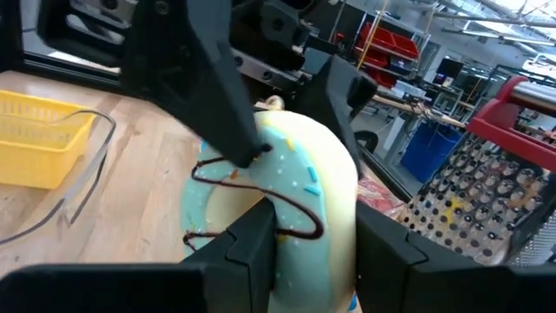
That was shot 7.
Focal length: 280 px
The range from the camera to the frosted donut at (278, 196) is 8.8 centimetres.
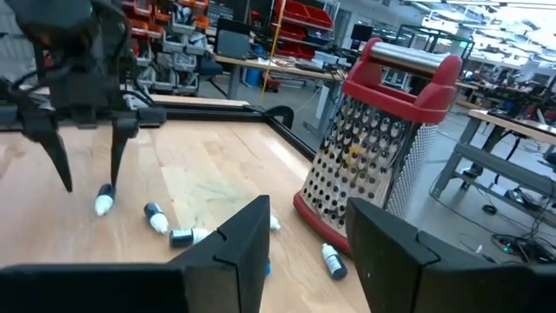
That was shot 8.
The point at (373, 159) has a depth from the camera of 32.3 centimetres.
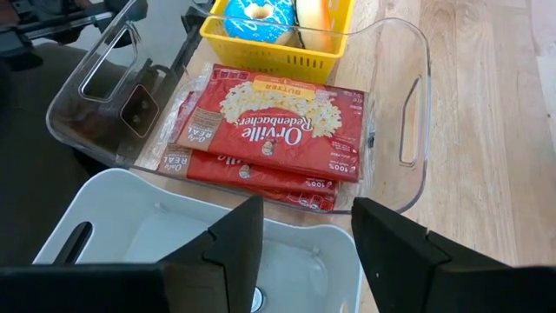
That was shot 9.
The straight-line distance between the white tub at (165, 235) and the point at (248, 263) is 20.3 centimetres.
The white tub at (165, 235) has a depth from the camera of 25.3 centimetres.
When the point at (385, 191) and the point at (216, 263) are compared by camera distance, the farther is the point at (385, 191).
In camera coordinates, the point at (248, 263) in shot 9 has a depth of 7.8 centimetres.
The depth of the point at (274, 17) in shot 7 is 15.4 centimetres.
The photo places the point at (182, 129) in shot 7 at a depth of 51.2 centimetres.
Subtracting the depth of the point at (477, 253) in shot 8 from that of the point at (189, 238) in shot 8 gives -156.9 centimetres.
